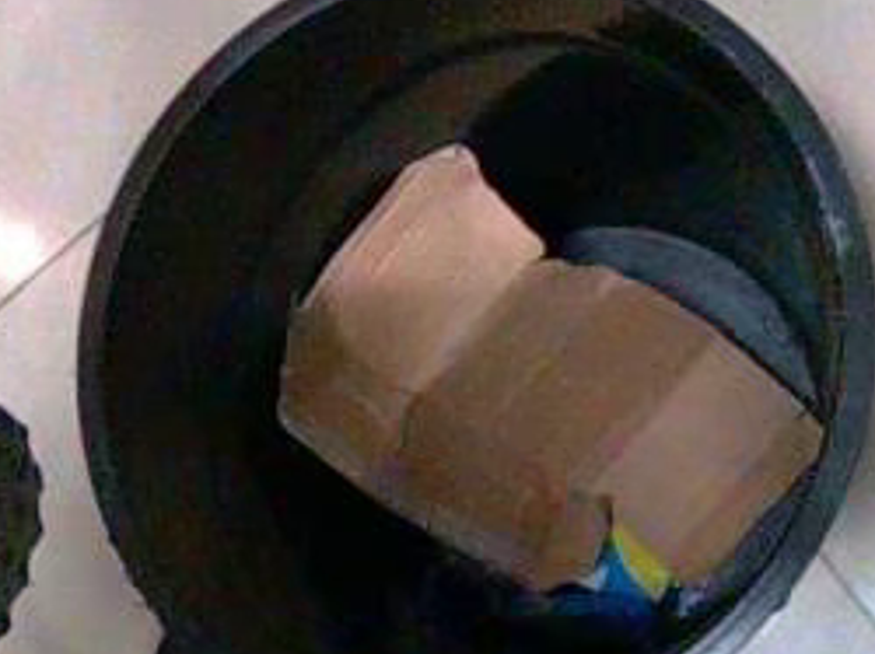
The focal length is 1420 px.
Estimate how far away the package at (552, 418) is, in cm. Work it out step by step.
True size ≈ 20.4 cm
Edge pixels: (334, 262), (732, 547)
Size in pixels = √((732 − 334)² + (547 − 262)²) = 490 px
Depth = focal length × true size / size in pixels = 1420 × 20.4 / 490 = 59.1 cm
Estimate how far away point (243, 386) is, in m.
0.55
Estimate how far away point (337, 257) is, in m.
0.57
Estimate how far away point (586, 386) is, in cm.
59.8
